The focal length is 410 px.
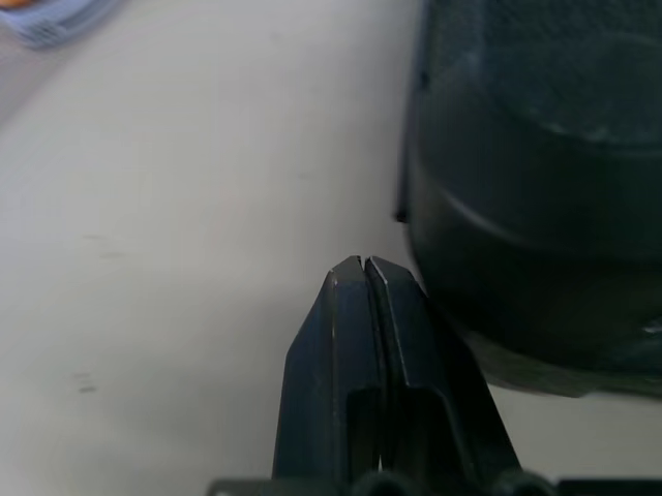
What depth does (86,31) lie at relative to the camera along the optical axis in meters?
0.205

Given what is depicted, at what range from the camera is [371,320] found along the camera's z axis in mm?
69

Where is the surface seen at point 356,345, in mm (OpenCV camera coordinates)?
(4, 15, 64)

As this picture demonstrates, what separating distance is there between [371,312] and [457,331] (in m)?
0.016

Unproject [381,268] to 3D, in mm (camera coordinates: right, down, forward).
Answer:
(10, 4, 79)

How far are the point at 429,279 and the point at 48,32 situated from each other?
238 mm

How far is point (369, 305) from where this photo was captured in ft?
0.235

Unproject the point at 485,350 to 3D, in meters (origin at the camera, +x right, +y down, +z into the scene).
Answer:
(0.028, 0.018, 0.072)

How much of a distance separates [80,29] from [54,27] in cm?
1.2

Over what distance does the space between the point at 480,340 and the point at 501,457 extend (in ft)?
0.068

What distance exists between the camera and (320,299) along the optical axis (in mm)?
74

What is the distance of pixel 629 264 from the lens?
0.221 ft

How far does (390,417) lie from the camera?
0.062m

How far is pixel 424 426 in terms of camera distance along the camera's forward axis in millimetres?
60

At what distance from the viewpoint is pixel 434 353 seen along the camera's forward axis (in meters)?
0.064

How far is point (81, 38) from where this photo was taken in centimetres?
20.3

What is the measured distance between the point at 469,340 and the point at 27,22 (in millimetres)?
258
